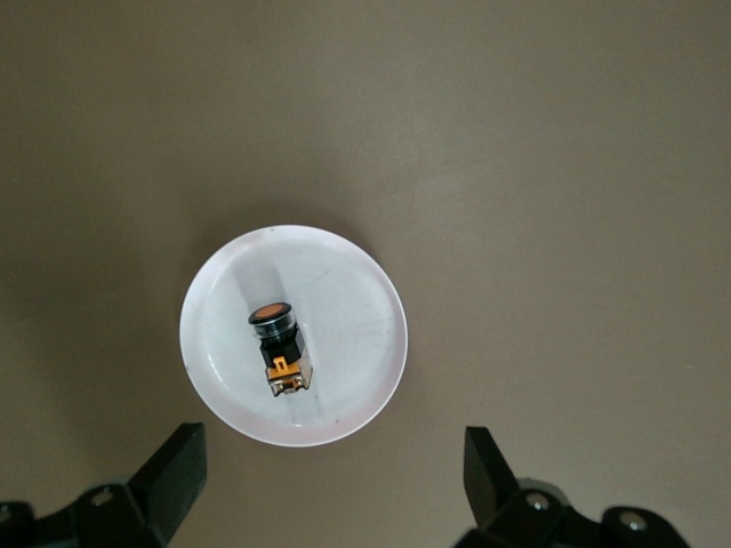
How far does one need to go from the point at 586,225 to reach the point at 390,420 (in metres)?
0.231

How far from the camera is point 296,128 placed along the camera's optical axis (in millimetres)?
349

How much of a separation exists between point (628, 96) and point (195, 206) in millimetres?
353

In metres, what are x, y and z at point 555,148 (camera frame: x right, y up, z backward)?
(0.148, 0.100, -0.346)

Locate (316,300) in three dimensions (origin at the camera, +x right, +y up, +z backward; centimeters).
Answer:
(-4.3, -2.1, -36.8)

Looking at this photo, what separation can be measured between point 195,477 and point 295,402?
242 millimetres

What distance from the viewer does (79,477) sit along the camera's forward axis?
0.397 metres

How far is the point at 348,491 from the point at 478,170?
300 millimetres

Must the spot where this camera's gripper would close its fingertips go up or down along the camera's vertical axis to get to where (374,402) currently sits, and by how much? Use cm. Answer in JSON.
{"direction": "down", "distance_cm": 4.6}

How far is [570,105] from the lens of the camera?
13.44 inches

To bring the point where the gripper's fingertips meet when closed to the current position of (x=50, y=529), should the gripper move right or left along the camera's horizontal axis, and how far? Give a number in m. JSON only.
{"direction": "left", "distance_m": 0.063}

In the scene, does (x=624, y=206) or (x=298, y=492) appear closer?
(x=624, y=206)

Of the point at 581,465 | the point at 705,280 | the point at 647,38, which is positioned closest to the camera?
the point at 647,38

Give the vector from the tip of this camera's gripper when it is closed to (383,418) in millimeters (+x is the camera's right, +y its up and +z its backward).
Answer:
(24, -64, -220)

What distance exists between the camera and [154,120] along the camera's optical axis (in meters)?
0.350

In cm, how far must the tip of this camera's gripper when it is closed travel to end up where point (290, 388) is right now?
19.1

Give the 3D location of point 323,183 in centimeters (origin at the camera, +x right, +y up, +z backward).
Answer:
(-3.6, 7.4, -35.5)

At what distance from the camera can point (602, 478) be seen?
388mm

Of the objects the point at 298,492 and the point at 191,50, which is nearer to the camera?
the point at 191,50

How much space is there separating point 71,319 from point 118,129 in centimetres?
16.6

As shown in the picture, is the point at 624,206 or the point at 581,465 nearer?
the point at 624,206

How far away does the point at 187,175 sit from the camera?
0.356 m

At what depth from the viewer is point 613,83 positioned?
1.110ft

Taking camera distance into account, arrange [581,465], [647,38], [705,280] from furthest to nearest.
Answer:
[581,465], [705,280], [647,38]

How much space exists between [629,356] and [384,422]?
0.216m

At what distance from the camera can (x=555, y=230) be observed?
0.356 metres

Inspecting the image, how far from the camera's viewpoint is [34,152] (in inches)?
14.00
